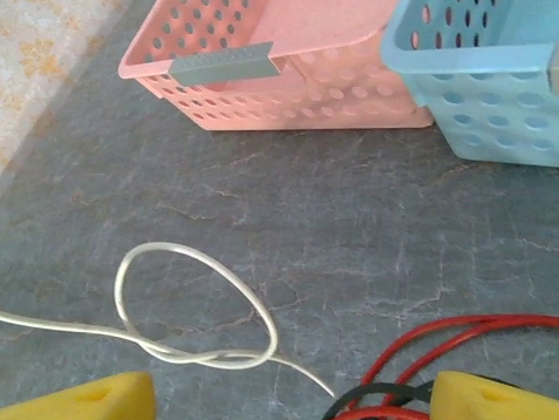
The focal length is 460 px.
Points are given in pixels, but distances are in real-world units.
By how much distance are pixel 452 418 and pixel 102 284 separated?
32.2 centimetres

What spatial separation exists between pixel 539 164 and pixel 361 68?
0.09 meters

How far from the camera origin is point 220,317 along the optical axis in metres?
0.27

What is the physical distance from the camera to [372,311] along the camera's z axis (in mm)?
221

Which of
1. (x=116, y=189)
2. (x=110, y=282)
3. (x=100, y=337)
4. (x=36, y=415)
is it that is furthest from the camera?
(x=116, y=189)

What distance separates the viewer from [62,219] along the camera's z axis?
44.1cm

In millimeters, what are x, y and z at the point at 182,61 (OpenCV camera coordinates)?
(-57, -87, 271)

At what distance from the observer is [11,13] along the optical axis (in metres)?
0.60

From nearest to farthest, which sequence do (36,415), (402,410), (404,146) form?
(36,415), (402,410), (404,146)

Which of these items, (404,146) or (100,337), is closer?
(404,146)

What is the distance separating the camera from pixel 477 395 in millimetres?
76

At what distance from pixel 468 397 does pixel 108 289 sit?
1.043 feet

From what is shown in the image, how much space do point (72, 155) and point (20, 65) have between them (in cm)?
21.8

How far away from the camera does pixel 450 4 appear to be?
8.25 inches

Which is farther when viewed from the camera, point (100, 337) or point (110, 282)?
point (110, 282)

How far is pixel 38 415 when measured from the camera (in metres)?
0.07

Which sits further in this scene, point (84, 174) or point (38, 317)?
point (84, 174)

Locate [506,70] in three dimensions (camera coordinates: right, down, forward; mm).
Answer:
(72, -44, 144)

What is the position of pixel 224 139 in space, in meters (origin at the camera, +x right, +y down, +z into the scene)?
(-0.042, -0.055, 0.357)

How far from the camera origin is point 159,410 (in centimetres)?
26.4

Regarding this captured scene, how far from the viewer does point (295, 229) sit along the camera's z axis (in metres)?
0.27

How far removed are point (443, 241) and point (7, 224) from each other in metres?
0.47

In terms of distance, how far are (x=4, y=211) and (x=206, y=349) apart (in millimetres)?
387
